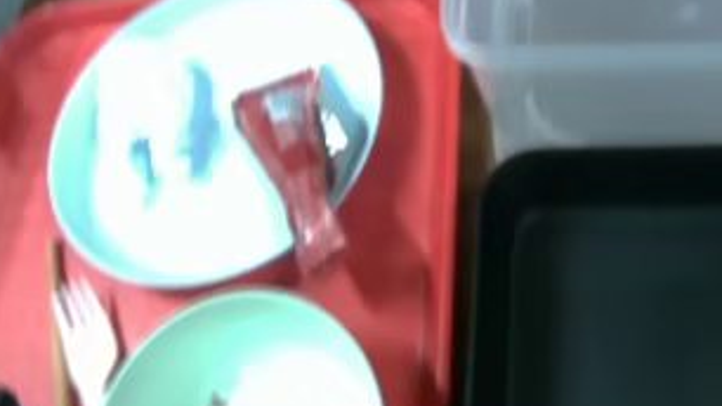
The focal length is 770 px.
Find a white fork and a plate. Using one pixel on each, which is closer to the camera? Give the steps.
White fork: pixel (88, 338), depth ≈ 36.8 cm
Plate: pixel (256, 27), depth ≈ 43.1 cm
Comparison: 36.8 < 43.1
Answer: white fork
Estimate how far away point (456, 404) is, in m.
0.31
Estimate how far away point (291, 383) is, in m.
0.32
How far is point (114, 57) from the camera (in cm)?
43.7
